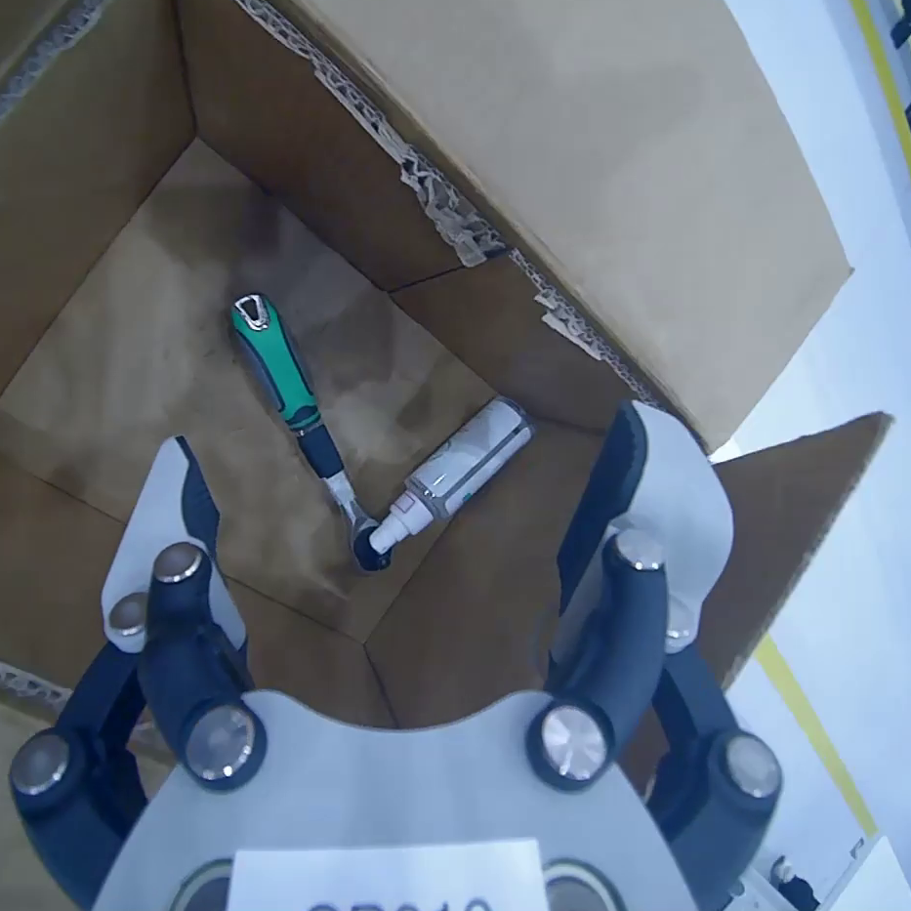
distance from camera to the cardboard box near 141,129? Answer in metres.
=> Around 0.213 metres.
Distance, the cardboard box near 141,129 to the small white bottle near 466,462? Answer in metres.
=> Around 0.261 metres.
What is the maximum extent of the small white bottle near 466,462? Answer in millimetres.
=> Around 141 millimetres.
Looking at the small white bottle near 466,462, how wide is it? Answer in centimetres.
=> Around 3.8 centimetres.
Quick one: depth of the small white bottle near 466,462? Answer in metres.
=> Around 0.327 metres.
